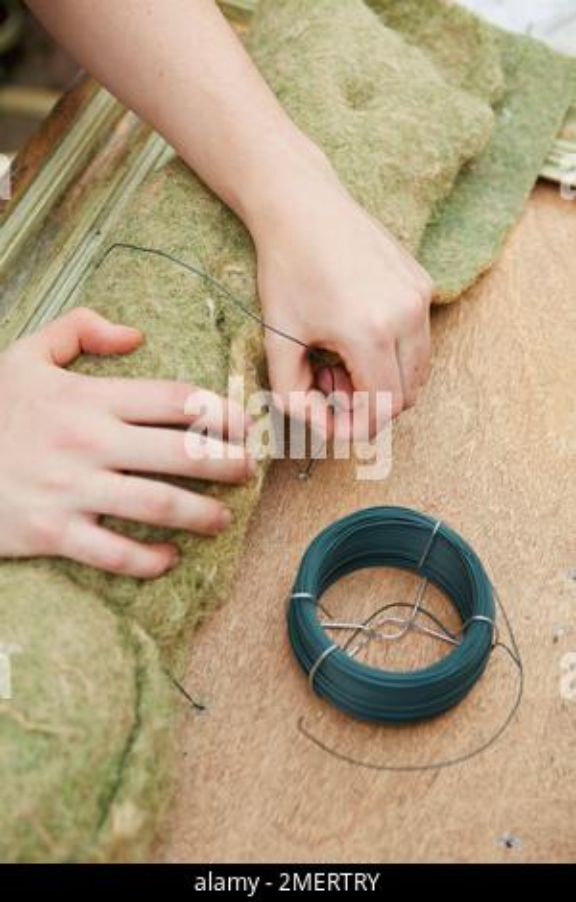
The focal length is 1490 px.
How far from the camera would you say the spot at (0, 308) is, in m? ~0.796 m
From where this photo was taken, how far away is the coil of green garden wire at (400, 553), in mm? ~726 mm
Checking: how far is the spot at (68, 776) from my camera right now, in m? ~0.612 m
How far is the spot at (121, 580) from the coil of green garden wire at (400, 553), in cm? ~14.3 cm
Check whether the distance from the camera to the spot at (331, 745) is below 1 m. yep
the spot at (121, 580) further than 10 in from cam yep
